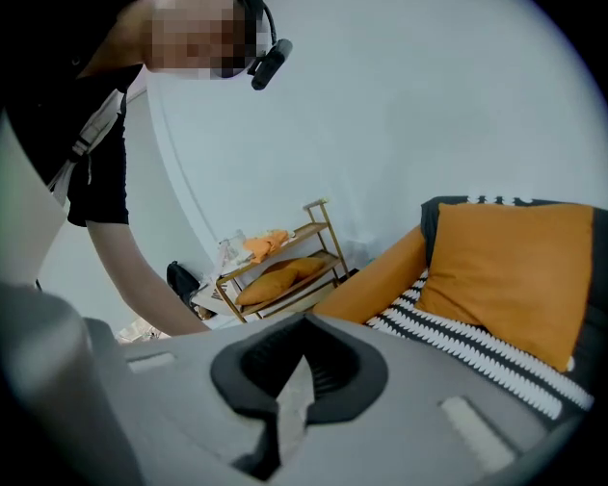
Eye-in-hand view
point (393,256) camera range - 50 centimeters
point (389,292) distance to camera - 47 centimeters
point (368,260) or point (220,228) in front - point (220,228)
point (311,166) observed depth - 100 centimeters
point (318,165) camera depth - 101 centimeters
